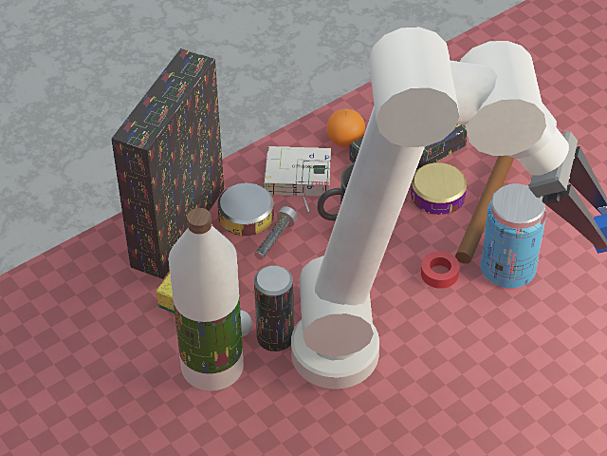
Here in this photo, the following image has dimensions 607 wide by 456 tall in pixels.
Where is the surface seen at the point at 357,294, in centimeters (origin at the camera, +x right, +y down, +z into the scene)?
(7.0, 8.6, 187.7)

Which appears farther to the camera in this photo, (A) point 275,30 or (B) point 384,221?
(A) point 275,30

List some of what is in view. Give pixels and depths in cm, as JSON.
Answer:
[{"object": "box", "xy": [298, 171], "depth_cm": 223.2}]

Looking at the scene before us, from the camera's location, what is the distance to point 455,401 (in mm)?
1977

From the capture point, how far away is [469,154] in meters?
2.293

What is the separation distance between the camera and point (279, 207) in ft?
7.280

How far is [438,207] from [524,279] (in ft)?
0.603

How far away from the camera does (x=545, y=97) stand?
2379 millimetres

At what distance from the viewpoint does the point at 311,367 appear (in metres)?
1.974

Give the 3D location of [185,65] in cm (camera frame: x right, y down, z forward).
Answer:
(-16.7, -23.0, 203.3)

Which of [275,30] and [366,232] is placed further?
[275,30]

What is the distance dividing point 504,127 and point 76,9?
90.25 inches

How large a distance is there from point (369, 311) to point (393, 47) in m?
0.421

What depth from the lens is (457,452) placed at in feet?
6.306

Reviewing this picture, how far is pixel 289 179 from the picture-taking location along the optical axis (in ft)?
7.287

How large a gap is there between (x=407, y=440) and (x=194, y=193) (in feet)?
1.620

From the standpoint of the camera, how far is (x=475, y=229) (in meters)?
2.153

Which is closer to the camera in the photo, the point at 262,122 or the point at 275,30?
the point at 262,122
